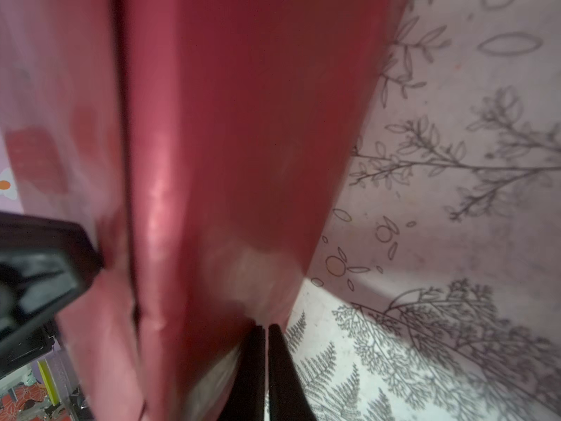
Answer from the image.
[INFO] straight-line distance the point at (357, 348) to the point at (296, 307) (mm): 32
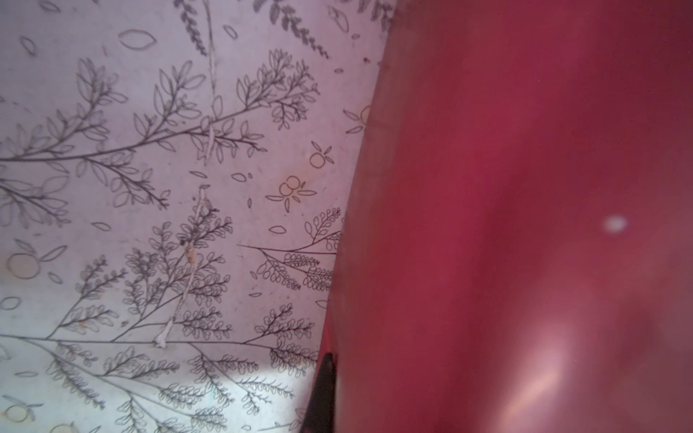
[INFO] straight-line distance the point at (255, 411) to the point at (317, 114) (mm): 124
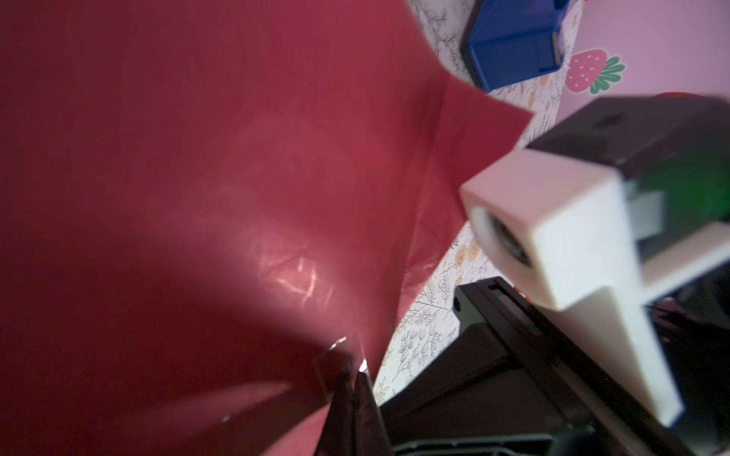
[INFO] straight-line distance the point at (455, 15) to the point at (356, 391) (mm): 264
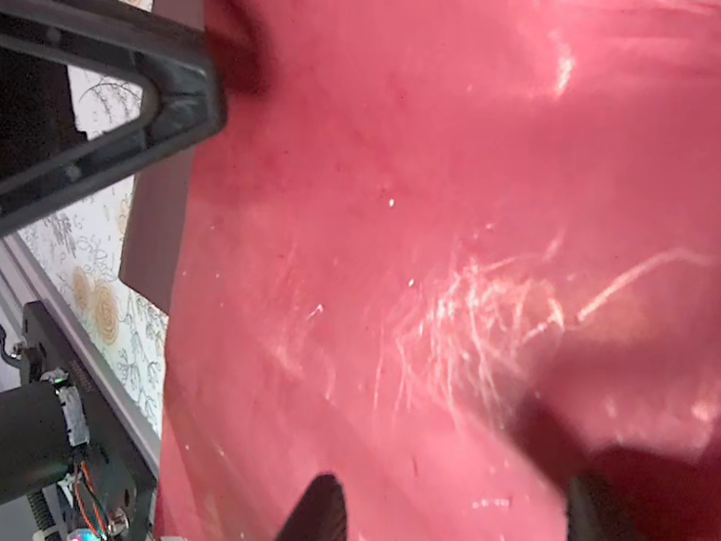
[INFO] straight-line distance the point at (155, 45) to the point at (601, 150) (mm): 88
